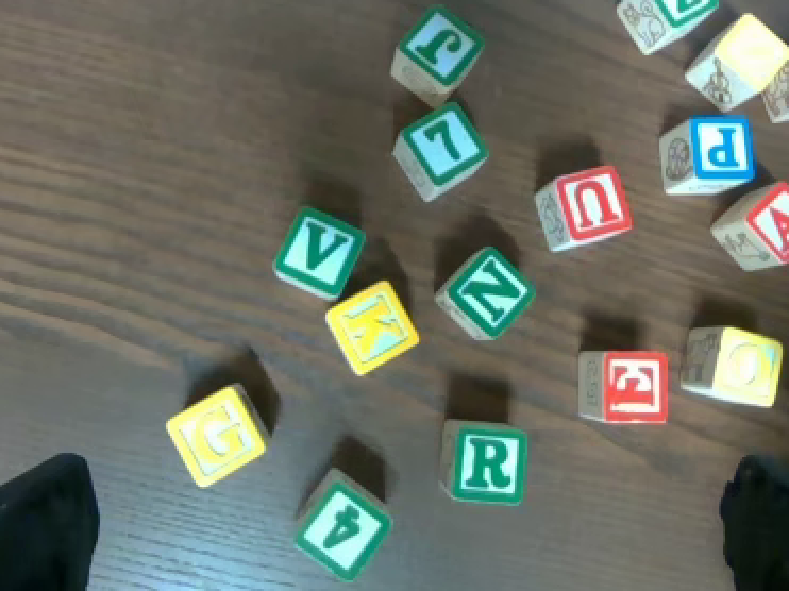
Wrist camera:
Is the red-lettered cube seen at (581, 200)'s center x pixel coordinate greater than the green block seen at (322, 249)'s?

yes

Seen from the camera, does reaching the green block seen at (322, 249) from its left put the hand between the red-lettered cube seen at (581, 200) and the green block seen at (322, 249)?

no

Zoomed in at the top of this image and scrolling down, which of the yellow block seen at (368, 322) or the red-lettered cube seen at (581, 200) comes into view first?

the red-lettered cube

